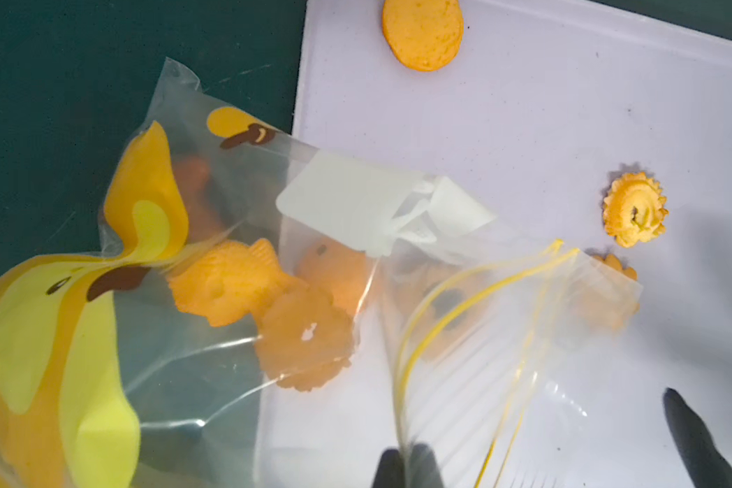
> Width of the swirl cookie seen at <633, 210> please. No need to be exact.
Roughly 0.04 m
> In three-dimensional space, how far apart are the lilac tray seen at <721, 138> and the swirl cookie seen at <633, 210>? No need to be exact.
Roughly 0.07 m
> Which is the more faraway one, the lilac tray seen at <721, 138> or the plain round cookie seen at <423, 22>?
The lilac tray
